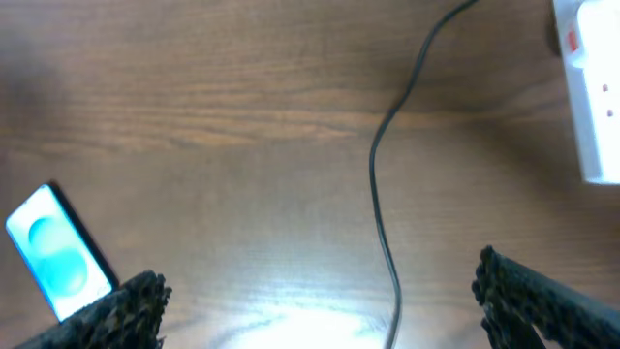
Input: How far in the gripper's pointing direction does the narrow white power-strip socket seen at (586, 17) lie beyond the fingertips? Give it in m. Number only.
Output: 0.209
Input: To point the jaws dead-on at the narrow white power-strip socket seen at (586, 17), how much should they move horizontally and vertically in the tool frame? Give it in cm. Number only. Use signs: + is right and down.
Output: [22.2, -8.0]
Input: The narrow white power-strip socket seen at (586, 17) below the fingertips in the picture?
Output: no
